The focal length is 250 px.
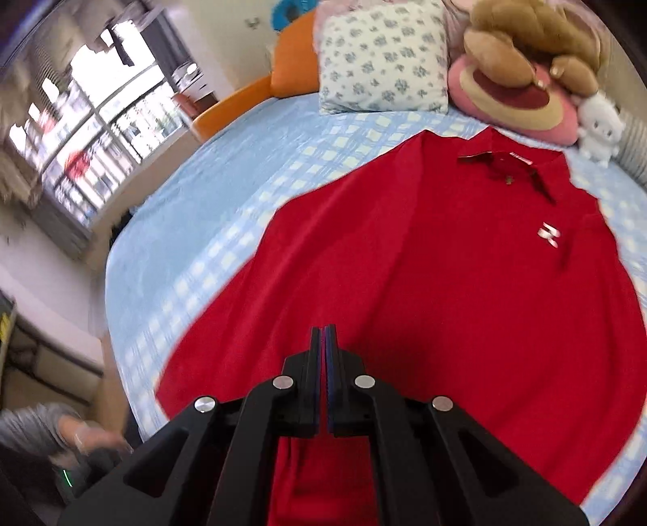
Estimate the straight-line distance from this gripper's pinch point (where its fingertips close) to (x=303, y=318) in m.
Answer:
0.117

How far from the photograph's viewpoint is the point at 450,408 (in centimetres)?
6.1

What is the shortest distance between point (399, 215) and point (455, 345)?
6.60 inches

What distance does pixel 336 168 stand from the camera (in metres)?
0.464

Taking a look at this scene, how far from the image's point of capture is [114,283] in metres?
0.571

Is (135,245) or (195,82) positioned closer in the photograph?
(135,245)

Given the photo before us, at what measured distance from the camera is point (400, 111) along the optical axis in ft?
1.701

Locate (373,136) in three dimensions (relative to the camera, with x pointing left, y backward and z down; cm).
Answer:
(-10.6, -47.5, -28.4)

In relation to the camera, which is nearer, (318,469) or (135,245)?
(318,469)

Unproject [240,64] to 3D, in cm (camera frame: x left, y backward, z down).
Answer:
(46.1, -97.3, -112.8)

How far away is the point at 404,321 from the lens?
0.214m

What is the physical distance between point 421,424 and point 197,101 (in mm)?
2226

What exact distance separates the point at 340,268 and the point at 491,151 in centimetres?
30.8

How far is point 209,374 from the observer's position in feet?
0.820

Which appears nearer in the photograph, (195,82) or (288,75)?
(288,75)

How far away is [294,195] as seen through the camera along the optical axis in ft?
1.502

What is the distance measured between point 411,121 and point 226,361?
0.573m

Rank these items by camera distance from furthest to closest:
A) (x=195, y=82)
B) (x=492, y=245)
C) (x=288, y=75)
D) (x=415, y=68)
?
1. (x=195, y=82)
2. (x=288, y=75)
3. (x=415, y=68)
4. (x=492, y=245)

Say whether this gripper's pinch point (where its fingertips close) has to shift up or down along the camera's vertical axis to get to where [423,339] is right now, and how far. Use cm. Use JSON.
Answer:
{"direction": "down", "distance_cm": 2.5}

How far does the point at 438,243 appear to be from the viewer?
24.9 cm

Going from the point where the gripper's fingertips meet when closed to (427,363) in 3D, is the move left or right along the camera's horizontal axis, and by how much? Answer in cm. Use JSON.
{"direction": "right", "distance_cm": 8.4}

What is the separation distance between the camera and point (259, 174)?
561 millimetres

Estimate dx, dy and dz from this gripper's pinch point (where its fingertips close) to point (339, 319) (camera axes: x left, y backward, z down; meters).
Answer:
(-0.014, -0.103, 0.011)

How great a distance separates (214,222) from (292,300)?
1.188ft

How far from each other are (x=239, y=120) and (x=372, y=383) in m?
1.138

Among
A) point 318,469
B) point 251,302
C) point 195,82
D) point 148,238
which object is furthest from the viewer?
point 195,82

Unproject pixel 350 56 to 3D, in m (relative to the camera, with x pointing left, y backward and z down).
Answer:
(-0.071, -0.485, -0.569)
